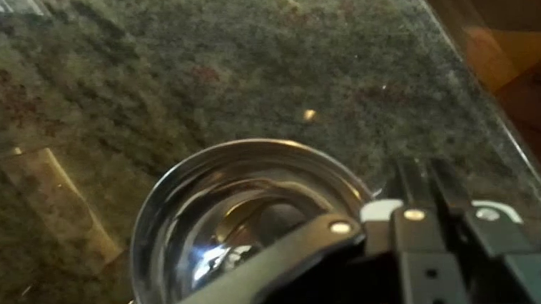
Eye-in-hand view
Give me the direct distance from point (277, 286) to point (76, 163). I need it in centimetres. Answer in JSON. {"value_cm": 23.6}
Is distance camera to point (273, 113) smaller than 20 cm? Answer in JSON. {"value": false}
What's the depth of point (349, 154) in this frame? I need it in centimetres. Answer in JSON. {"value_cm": 28.0}
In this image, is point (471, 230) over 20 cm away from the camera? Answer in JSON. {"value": false}
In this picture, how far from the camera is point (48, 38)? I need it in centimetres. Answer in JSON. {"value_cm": 29.7}
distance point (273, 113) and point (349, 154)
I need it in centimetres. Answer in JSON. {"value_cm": 4.7}
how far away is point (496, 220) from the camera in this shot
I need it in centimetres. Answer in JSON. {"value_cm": 12.2}
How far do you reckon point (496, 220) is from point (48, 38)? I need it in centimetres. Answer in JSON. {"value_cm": 25.9}
